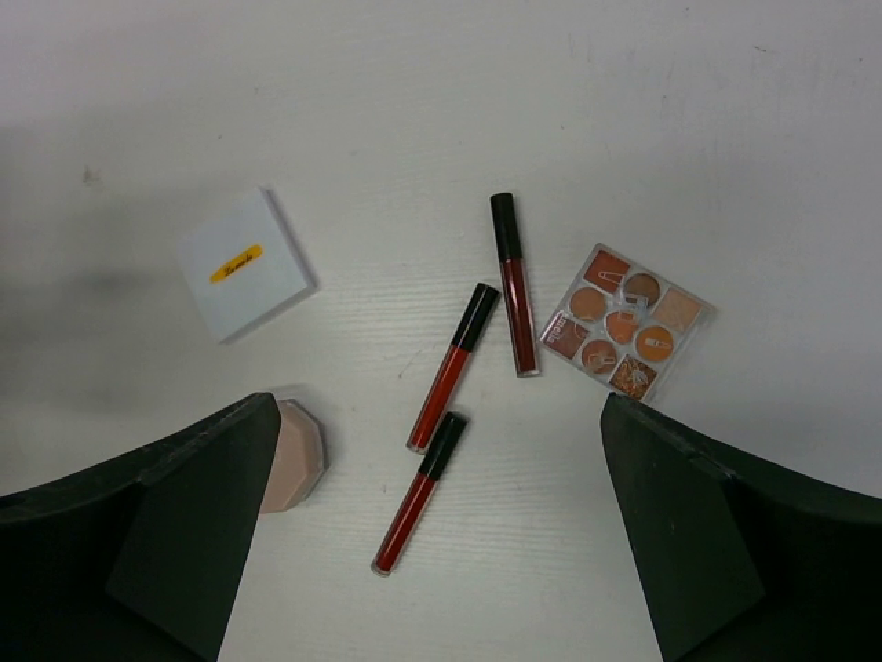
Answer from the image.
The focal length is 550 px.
[request] Check whether the width of the eyeshadow palette seen at 623,323 is under 90 mm.
[reply] Yes
[request] Camera-to-eyeshadow palette seen at 623,323 range? Measure in millimeters. Leave out the unit.
[reply] 290
[request] how far away is the short red lip-gloss tube seen at 451,428 from the camera in this shot
Measure in millimeters. Leave out the unit.
[reply] 306
